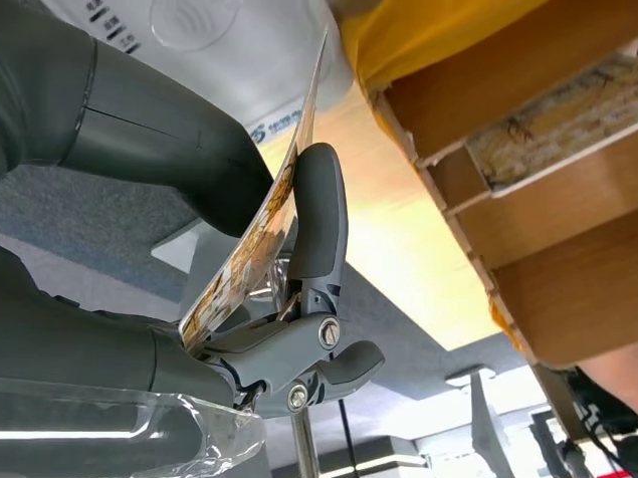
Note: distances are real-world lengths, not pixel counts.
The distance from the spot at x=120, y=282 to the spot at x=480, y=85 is 1.71 metres.
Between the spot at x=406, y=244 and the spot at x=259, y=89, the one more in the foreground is the spot at x=259, y=89.
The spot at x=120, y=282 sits 1.64 metres from the camera.
